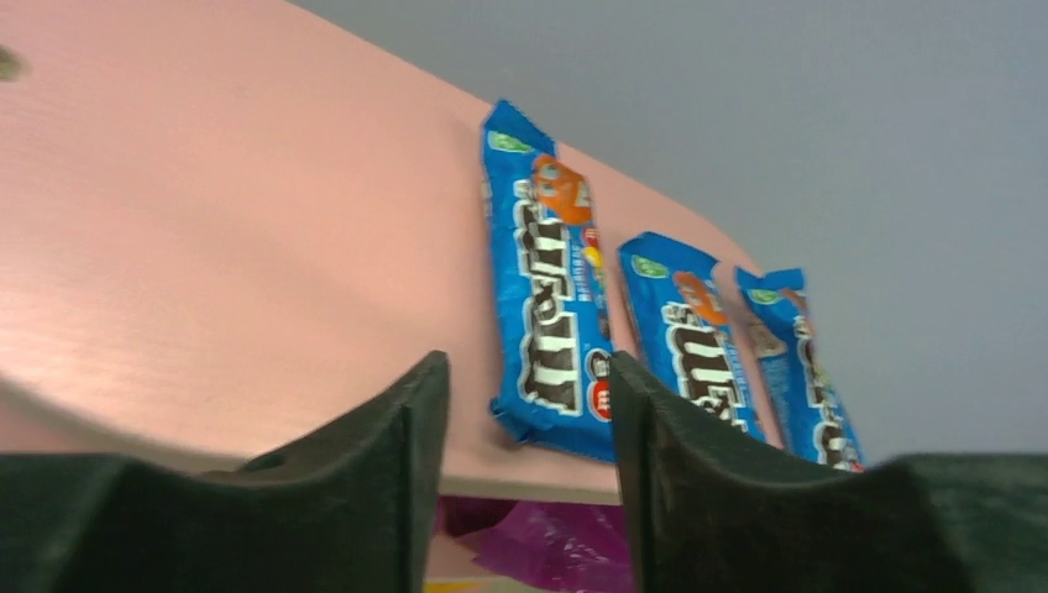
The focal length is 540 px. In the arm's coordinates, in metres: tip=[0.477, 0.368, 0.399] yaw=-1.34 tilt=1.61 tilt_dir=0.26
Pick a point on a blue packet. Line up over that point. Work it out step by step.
Blue packet: pixel (551, 404)
Where the gripper would land: (519, 367)
Gap right in the image ≈ 0.014 m
Gap up in the image ≈ -0.005 m
Image right, in the arm's axes = (cos(yaw), sin(yaw)) = (cos(-1.34), sin(-1.34)) = (0.229, -0.973)
Image up, in the arm's axes = (-sin(yaw), cos(yaw)) = (0.973, 0.229)
Move = gap right × image right + gap up × image up = 0.014 × (0.229, -0.973) + (-0.005) × (0.973, 0.229) = (-0.002, -0.015) m
Target = tip + move = (0.477, 0.368) + (-0.002, -0.015) = (0.475, 0.353) m
Length of the move = √((-0.002)² + (-0.015)²) = 0.015 m
Lined up to begin with (within 0.02 m)? 0.015 < 0.02, so yes
